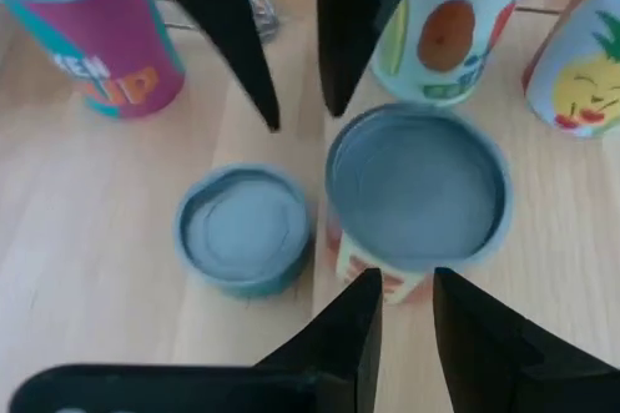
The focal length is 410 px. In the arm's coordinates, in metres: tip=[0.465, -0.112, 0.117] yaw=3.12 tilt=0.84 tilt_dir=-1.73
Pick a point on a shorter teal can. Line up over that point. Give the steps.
Shorter teal can: pixel (242, 227)
Where the gripper would land: (355, 351)
Gap right in the picture ~ -0.061 m
Gap up in the picture ~ 0.055 m
Picture right, in the arm's axes = (cos(yaw), sin(yaw)) = (cos(3.12), sin(3.12)) = (-1.000, 0.022)
Picture up, in the arm's axes = (-sin(yaw), cos(yaw)) = (-0.022, -1.000)
Move = gap right * picture right + gap up * picture up = -0.061 * (-1.000, 0.022) + 0.055 * (-0.022, -1.000) = (0.060, -0.056) m
Target = tip + move = (0.465, -0.112) + (0.060, -0.056) = (0.525, -0.168) m
Distance to move = sqrt(0.060**2 + (-0.056)**2) = 0.082 m
Lined up to begin with (within 0.02 m)? 0.082 >= 0.02, so no
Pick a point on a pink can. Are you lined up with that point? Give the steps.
Pink can: pixel (116, 59)
Where the gripper would land: (355, 351)
Gap right in the picture ~ -0.134 m
Gap up in the picture ~ 0.134 m
Picture right, in the arm's axes = (cos(yaw), sin(yaw)) = (cos(3.12), sin(3.12)) = (-1.000, 0.022)
Picture up, in the arm's axes = (-sin(yaw), cos(yaw)) = (-0.022, -1.000)
Move = gap right * picture right + gap up * picture up = -0.134 * (-1.000, 0.022) + 0.134 * (-0.022, -1.000) = (0.131, -0.137) m
Target = tip + move = (0.465, -0.112) + (0.131, -0.137) = (0.596, -0.249) m
Distance to move = sqrt(0.131**2 + (-0.137)**2) = 0.190 m
Lined up (within 0.02 m)? 0.190 >= 0.02, so no
